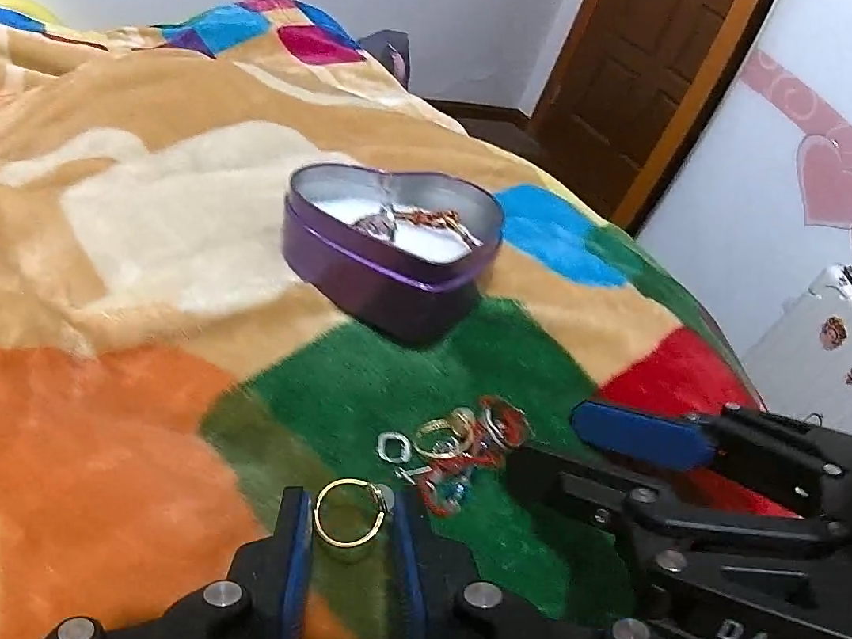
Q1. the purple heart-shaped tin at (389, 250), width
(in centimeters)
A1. 8.7 cm

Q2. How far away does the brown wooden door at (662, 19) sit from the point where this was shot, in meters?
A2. 1.159 m

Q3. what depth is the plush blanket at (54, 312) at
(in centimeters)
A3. 15.0 cm

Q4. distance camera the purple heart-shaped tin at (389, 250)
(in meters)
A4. 0.169 m

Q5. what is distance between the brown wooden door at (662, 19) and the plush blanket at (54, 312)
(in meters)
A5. 2.082 m

